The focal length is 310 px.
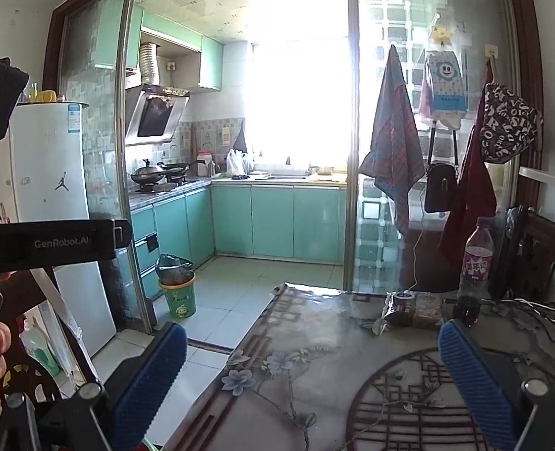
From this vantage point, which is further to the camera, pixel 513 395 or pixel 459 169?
pixel 459 169

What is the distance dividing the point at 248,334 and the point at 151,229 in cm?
178.2

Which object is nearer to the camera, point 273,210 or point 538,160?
point 538,160

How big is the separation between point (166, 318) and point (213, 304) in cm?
36.9

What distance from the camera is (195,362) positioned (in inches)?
61.61

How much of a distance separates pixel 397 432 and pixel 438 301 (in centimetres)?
37.4

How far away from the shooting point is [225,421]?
1.310ft

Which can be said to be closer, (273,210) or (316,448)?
(316,448)

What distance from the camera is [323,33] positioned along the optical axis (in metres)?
2.678

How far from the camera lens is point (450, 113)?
906 millimetres

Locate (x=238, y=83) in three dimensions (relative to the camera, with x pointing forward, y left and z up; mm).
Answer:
(3156, 454, 1548)

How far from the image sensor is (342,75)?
9.040 ft

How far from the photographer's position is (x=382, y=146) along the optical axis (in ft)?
3.539

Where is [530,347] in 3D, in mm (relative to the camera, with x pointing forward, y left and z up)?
(461, -531, -262)

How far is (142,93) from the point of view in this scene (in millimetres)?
2196

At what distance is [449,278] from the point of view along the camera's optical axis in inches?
44.22

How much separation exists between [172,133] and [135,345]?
2.061m

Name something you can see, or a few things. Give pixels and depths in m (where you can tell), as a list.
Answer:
- table (296,403): 0.434 m
- dark-framed sliding glass door (422,121)
- dark wooden chair (553,257): 0.688 m
